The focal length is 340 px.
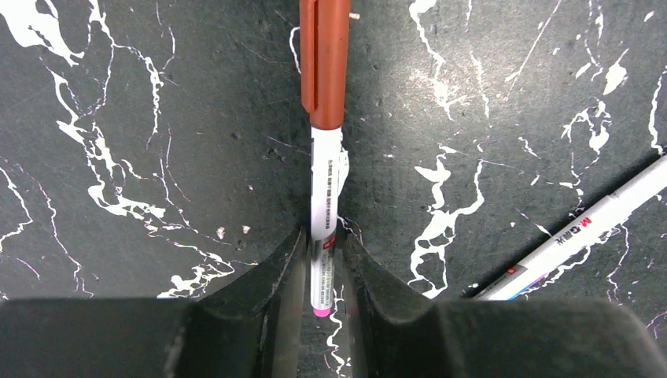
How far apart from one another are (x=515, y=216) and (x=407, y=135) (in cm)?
6.0

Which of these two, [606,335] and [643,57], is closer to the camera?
[606,335]

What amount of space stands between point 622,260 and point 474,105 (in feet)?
0.36

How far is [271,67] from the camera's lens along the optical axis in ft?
0.36

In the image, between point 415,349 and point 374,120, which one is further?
point 374,120

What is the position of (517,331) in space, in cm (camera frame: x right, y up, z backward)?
(1.8, -1.3, -3.2)

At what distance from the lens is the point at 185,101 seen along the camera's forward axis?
11.7cm

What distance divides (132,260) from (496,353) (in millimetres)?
172

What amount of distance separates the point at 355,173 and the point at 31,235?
6.07 inches

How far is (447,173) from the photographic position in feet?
0.42

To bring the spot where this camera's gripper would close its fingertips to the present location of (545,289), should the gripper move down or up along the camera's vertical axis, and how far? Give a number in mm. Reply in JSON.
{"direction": "down", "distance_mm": 29}

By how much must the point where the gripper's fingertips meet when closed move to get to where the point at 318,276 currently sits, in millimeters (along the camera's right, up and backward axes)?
(-2, -18, -2)

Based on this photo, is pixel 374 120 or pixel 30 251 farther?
pixel 30 251

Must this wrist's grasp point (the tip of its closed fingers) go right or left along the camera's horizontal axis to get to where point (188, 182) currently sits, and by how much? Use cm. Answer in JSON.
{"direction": "left", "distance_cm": 5.4}

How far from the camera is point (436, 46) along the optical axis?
0.10m

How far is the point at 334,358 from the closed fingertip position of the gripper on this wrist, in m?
0.10

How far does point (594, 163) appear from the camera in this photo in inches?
4.86

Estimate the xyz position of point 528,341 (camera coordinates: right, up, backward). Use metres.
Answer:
(0.019, -0.014, -0.031)

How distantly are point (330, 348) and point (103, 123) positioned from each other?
0.16m

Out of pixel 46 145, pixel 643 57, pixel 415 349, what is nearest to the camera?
pixel 415 349

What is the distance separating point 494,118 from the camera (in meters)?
0.12

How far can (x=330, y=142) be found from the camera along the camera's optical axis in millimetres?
112

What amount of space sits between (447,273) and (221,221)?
107 millimetres

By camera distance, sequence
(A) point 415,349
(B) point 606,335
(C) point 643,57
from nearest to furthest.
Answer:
(B) point 606,335 < (A) point 415,349 < (C) point 643,57

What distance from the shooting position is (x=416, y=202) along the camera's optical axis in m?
0.14

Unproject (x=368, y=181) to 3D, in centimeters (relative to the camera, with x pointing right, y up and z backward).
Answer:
(1.6, 0.4, -13.2)

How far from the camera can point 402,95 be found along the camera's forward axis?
0.369 feet
